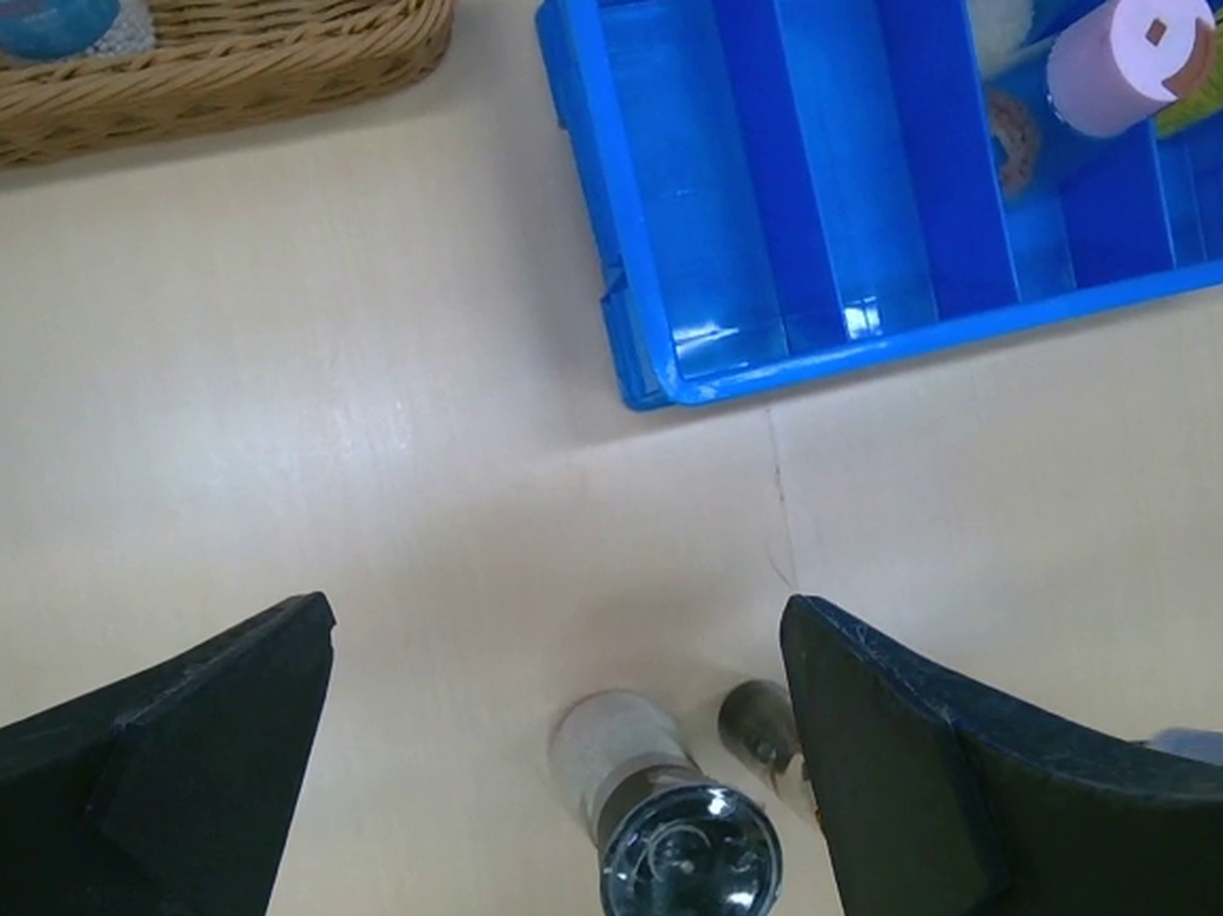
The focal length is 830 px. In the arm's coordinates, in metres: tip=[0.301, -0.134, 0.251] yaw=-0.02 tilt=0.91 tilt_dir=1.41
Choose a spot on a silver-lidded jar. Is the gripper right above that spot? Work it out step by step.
Silver-lidded jar: at (689, 849)
Where the gripper would land: (488, 562)
Offset right in the picture ≈ 0.058 m
Offset up in the picture ≈ -0.090 m
Picture right, in the arm's axes = (cos(yaw), sin(yaw)) = (cos(-0.02), sin(-0.02)) = (1.000, -0.020)
Picture up, in the arm's axes = (-sin(yaw), cos(yaw)) = (0.020, 1.000)
Move = offset right × picture right + offset up × picture up = 0.058 × (1.000, -0.020) + (-0.090) × (0.020, 1.000) = (0.056, -0.091) m
Target = tip + move = (0.301, -0.134) + (0.056, -0.091) = (0.357, -0.225) m
Length of the move = √(0.056² + (-0.091)²) = 0.107 m
Lined up (within 0.02 m)? 0.107 ≥ 0.02, so no
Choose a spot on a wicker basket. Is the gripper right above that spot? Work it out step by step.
Wicker basket: at (236, 62)
Where the gripper would land: (488, 562)
Offset right in the picture ≈ -0.094 m
Offset up in the picture ≈ 0.185 m
Picture right, in the arm's axes = (cos(yaw), sin(yaw)) = (cos(-0.02), sin(-0.02)) = (1.000, -0.020)
Picture up, in the arm's axes = (-sin(yaw), cos(yaw)) = (0.020, 1.000)
Move = offset right × picture right + offset up × picture up = -0.094 × (1.000, -0.020) + 0.185 × (0.020, 1.000) = (-0.090, 0.187) m
Target = tip + move = (0.301, -0.134) + (-0.090, 0.187) = (0.211, 0.053) m
Length of the move = √((-0.090)² + 0.187²) = 0.208 m
Lined up (within 0.02 m)? 0.208 ≥ 0.02, so no
